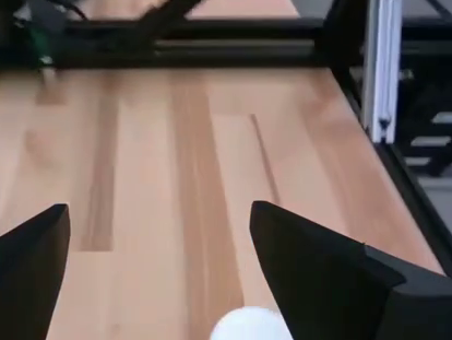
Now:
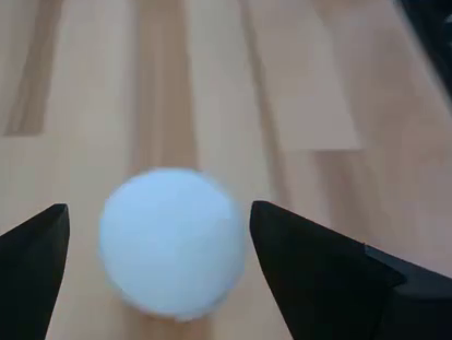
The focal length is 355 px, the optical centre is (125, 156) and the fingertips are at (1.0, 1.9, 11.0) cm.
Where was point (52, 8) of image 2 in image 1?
[109, 137]
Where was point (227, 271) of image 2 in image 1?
out of view
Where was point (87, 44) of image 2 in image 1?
[141, 170]
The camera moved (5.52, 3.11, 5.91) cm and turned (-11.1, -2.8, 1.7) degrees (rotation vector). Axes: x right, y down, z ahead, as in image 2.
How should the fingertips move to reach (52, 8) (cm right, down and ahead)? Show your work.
Same point in image 1: (109, 137)
Lens distortion: small
Corrected for the turn = (109, 137) rotated by (11.1, 2.8, -1.7) degrees = (125, 67)
Parallax in x = 125 - 52 = 73 px
Pixels from centre = 125 - 125 = 0 px
Depth = (focal length * move right - pixels from centre * move ahead) / parallax = (355 * 5.52 - 0 * 5.91) / 73 = (1959.6 - 0) / 73 = 1959.6 / 73 = 26.8 cm
Right of the camera = (x - centre x) * depth / focal length = (52 - 125) * 26.8 / 355 = -5.5 cm
Down from the camera = (y - centre y) * depth / focal length = (8 - 156) * 26.8 / 355 = -11.2 cm
From the fingertips = (right, down, depth) - fingertips = (-5.5, -11.2, 26.8) - (1.0, 1.9, 11.0) = (-6.5, -13.1, 15.8) cm
Between the fingers? no
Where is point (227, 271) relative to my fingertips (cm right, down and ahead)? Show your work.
Same point in image 1: out of view, so can't triangulate
Depth ~ 10.1 cm
Right of the camera = (x - centre x) * depth / focal length = (227 - 125) * 10.1 / 355 = 2.9 cm
Down from the camera = (y - centre y) * depth / focal length = (271 - 156) * 10.1 / 355 = 3.3 cm
From the fingertips = (right, down, depth) - fingertips = (2.9, 3.3, 10.1) - (1.0, 1.9, 11.0) = (1.9, 1.4, -0.9) cm
Between the fingers? maybe
